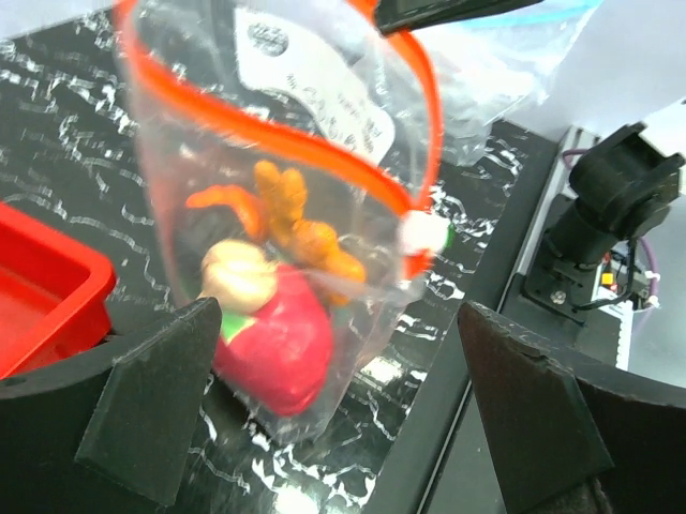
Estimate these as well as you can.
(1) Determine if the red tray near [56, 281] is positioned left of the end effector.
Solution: Yep
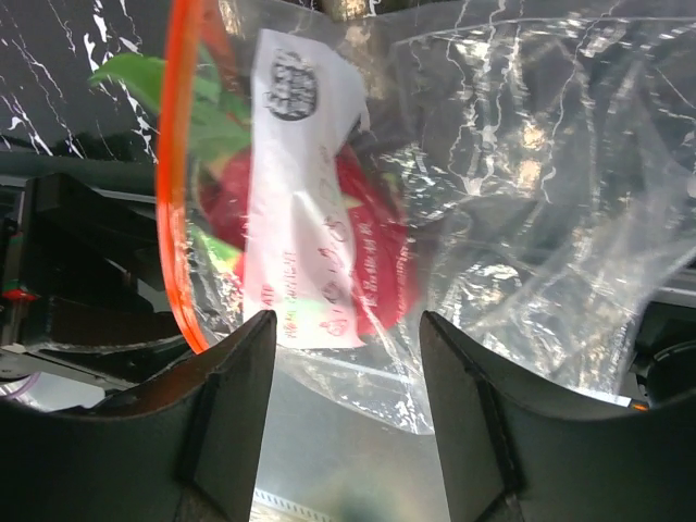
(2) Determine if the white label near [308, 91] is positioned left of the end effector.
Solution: Yep
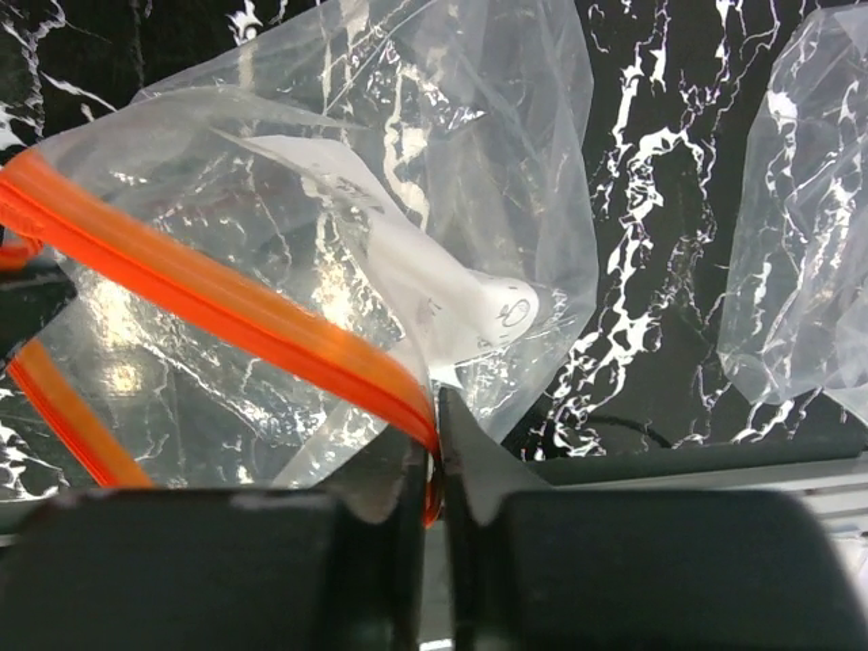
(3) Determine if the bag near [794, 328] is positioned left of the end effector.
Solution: Nope
